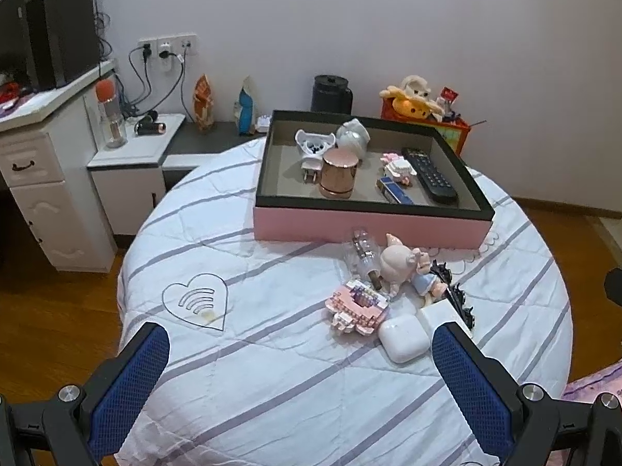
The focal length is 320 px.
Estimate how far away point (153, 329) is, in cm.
9.8
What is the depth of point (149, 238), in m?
0.344
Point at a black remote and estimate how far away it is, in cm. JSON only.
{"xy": [436, 185], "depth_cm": 42.5}
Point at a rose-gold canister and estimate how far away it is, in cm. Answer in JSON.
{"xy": [341, 162], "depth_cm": 38.4}
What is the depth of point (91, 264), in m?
1.118
